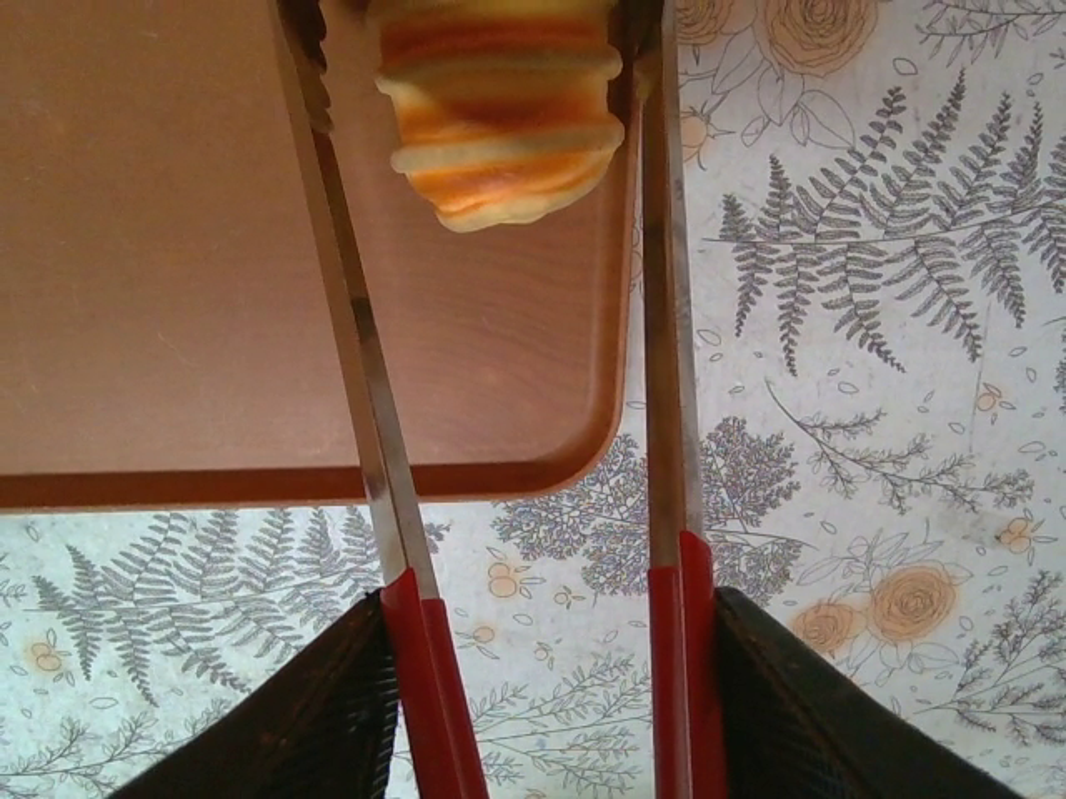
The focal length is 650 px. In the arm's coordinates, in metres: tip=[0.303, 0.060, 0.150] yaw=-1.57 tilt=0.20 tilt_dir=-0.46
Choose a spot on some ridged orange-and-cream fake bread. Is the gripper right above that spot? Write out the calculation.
Ridged orange-and-cream fake bread: pixel (493, 84)
Spot straight below the gripper: (508, 387)
Offset right in the picture: about -0.003 m
Offset up in the picture: about 0.090 m
Picture right, in the arm's axes = (cos(yaw), sin(yaw)) = (cos(-1.57), sin(-1.57)) = (0.001, -1.000)
Picture up, in the arm's axes = (-sin(yaw), cos(yaw)) = (1.000, 0.001)
Move = offset right * picture right + offset up * picture up = -0.003 * (0.001, -1.000) + 0.090 * (1.000, 0.001) = (0.090, 0.003) m
Target = tip + move = (0.303, 0.060) + (0.090, 0.003) = (0.393, 0.063) m
Distance to move = sqrt(0.090^2 + 0.003^2) = 0.090 m
Lined up (within 0.02 m)? 0.090 >= 0.02, so no
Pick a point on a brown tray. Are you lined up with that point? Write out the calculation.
Brown tray: pixel (172, 375)
Spot straight below the gripper: (508, 387)
Offset right in the picture: about -0.113 m
Offset up in the picture: about 0.009 m
Picture right, in the arm's axes = (cos(yaw), sin(yaw)) = (cos(-1.57), sin(-1.57)) = (0.001, -1.000)
Picture up, in the arm's axes = (-sin(yaw), cos(yaw)) = (1.000, 0.001)
Move = offset right * picture right + offset up * picture up = -0.113 * (0.001, -1.000) + 0.009 * (1.000, 0.001) = (0.009, 0.113) m
Target = tip + move = (0.303, 0.060) + (0.009, 0.113) = (0.312, 0.173) m
Distance to move = sqrt(0.009^2 + 0.113^2) = 0.113 m
Lined up (within 0.02 m)? 0.113 >= 0.02, so no
